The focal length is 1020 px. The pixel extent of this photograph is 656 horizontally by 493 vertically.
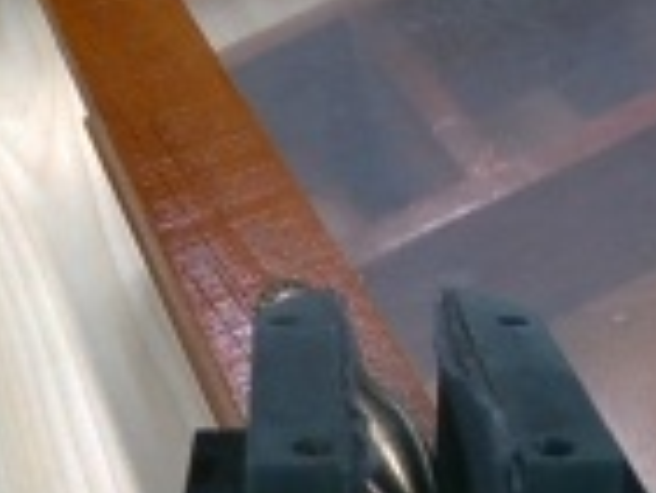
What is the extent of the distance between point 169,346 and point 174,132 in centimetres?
7.6

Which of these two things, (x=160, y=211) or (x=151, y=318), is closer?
(x=160, y=211)

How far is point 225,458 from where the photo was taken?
3.52 inches

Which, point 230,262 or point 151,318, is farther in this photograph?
point 151,318

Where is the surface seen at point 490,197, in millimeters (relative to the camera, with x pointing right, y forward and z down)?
(30, 192, -9)

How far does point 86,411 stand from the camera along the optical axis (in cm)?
23.8

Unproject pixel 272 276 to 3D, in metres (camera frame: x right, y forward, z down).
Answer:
(-0.009, 0.163, 0.005)

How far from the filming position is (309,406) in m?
0.085

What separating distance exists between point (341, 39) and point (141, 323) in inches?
3.44

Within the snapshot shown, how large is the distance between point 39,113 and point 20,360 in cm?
8.9

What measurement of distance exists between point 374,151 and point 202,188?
38 millimetres

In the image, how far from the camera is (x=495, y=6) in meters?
0.223

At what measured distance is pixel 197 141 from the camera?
0.184 meters

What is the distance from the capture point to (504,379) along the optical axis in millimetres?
88

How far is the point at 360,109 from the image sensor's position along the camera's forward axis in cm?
20.4

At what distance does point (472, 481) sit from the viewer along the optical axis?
8.7cm

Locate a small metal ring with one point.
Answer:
(393, 458)

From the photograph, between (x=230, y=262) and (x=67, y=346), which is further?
(x=67, y=346)
